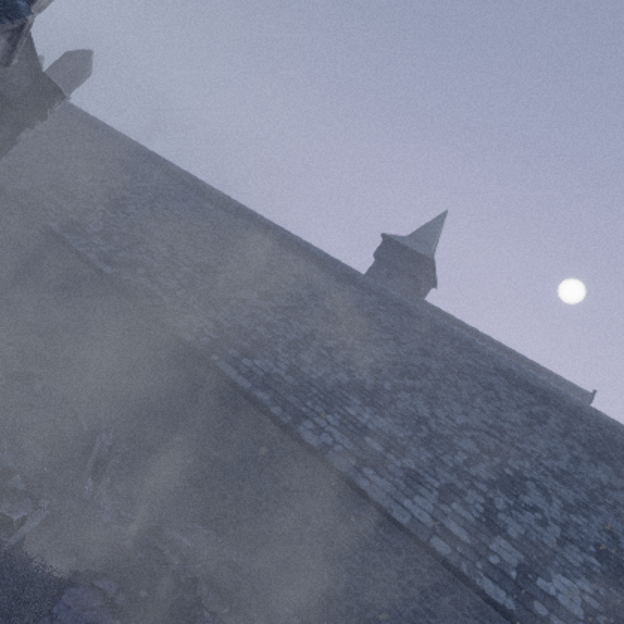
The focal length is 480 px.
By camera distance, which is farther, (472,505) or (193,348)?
(193,348)

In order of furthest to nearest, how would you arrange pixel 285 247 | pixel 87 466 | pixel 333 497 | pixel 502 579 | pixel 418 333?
pixel 285 247 → pixel 418 333 → pixel 333 497 → pixel 502 579 → pixel 87 466

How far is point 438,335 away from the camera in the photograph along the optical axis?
18.1 meters

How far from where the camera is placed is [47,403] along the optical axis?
37.8 ft

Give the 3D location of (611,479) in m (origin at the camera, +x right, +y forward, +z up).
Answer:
(8.42, 13.34, -4.65)

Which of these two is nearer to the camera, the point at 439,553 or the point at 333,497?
the point at 439,553

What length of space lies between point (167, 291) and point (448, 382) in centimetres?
957

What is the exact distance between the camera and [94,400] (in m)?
13.9

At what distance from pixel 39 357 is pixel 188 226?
32.1 ft

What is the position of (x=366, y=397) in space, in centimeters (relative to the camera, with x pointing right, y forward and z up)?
(161, 1386, -239)

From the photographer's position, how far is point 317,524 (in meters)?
11.4

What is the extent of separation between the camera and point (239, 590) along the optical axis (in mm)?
8386

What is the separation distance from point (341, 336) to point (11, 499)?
1068 centimetres

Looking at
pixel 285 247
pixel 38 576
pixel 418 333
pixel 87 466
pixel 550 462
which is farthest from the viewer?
pixel 285 247

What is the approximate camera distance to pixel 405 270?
32.0 meters

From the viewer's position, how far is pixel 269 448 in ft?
40.7

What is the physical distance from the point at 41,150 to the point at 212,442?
18.7m

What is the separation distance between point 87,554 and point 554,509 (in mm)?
10435

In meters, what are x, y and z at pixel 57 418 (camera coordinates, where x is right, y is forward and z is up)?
(-5.50, 11.12, -2.26)

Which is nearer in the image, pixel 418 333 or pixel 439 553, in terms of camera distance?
pixel 439 553

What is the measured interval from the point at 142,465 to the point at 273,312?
656 centimetres

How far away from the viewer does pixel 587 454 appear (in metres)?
14.0

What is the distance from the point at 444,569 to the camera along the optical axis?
10384mm
